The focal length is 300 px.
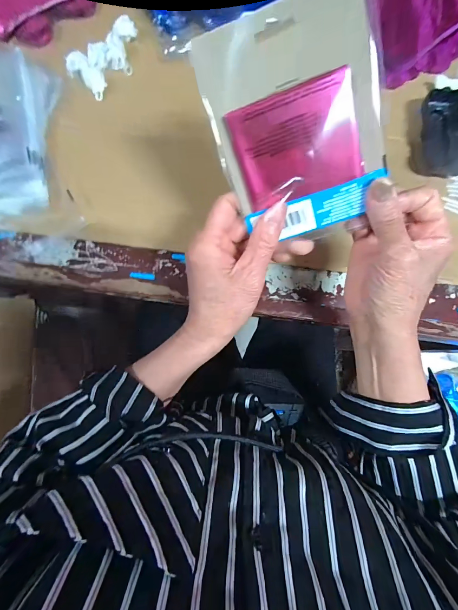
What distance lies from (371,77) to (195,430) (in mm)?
299

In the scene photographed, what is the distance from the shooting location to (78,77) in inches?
14.72

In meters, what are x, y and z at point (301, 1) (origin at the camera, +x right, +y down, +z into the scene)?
(0.047, -0.196, 0.196)

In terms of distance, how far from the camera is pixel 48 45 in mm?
380

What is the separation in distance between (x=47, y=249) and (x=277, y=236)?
0.27m

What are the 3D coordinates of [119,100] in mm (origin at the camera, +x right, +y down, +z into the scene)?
(-137, -257, 380)

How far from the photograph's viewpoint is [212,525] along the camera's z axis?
0.635ft

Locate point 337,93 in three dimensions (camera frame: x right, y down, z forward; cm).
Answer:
(7.5, -14.6, 20.9)

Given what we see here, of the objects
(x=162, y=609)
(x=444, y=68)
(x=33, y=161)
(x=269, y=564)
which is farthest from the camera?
(x=444, y=68)

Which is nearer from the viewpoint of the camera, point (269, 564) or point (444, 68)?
point (269, 564)

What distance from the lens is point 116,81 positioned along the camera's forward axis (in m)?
0.38

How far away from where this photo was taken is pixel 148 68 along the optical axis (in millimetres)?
388

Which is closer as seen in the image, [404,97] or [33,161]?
[33,161]

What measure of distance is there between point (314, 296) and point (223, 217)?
170 millimetres

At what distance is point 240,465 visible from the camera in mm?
236

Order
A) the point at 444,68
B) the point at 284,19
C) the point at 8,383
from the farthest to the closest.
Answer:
the point at 8,383
the point at 444,68
the point at 284,19

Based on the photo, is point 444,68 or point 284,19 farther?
point 444,68

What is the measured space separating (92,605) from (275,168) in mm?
285

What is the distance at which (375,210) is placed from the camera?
0.23 meters

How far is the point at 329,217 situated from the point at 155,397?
216mm

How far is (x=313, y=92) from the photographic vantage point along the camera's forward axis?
0.21 m

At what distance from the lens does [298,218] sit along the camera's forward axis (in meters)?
0.25

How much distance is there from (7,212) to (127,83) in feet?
0.72
